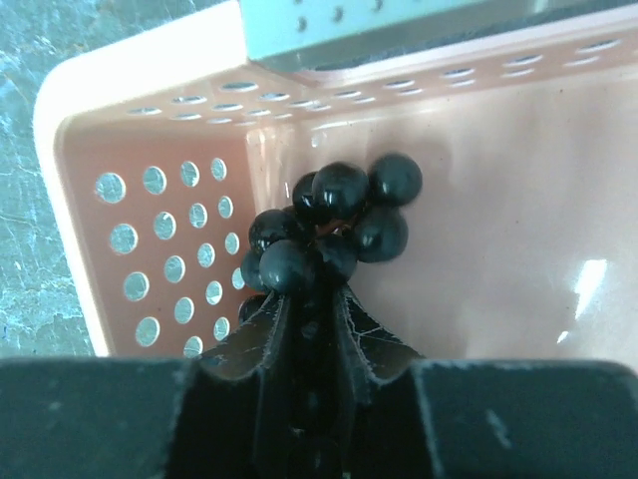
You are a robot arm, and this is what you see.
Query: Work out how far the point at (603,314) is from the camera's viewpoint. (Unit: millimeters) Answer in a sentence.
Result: Relative to the camera, the point at (603,314) sits at a depth of 130 mm.
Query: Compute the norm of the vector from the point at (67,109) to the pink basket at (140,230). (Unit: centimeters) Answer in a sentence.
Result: In the real scene, the point at (67,109) and the pink basket at (140,230) are separated by 3.9 cm, point to point.
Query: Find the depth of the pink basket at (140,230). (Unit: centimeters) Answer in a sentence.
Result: Seen from the camera, the pink basket at (140,230) lies at a depth of 11.6 cm.
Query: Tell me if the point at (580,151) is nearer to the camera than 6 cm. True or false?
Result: False.
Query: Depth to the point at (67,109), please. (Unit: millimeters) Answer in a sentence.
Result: The z-distance from the camera to the point at (67,109) is 87 mm.
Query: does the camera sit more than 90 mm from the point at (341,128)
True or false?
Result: True.
